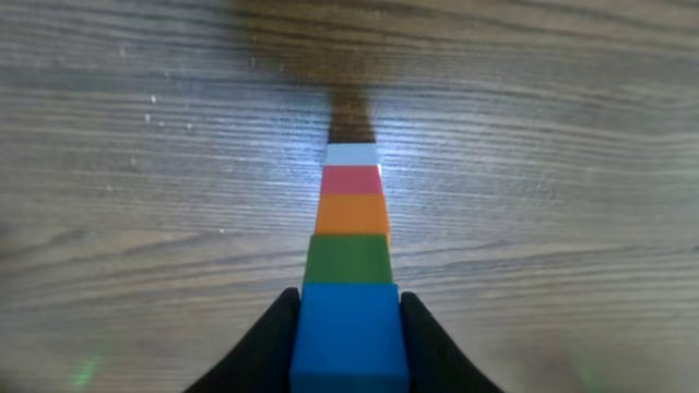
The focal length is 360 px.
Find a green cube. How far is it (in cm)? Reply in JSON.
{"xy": [347, 257], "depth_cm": 10.1}
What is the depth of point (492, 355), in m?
0.28
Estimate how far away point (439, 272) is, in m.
0.23
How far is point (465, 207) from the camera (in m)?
0.21
